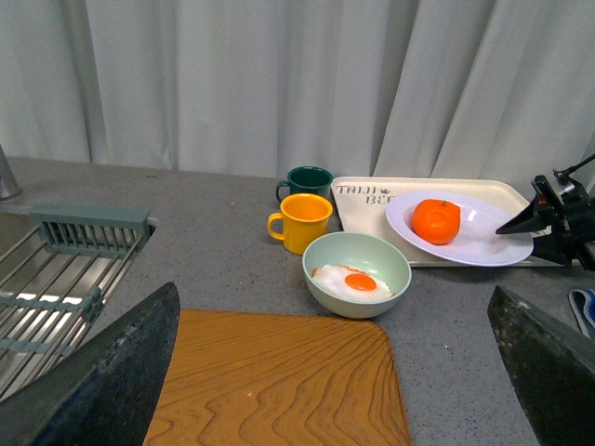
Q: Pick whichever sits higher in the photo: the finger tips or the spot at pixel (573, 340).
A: the finger tips
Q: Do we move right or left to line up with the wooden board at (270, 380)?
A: left
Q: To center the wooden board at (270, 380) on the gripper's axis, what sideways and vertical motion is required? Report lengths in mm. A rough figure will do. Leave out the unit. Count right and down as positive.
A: (-37, 249)
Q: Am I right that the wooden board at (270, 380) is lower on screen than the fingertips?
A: yes
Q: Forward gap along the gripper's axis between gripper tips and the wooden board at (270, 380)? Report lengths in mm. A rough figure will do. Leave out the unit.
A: 165
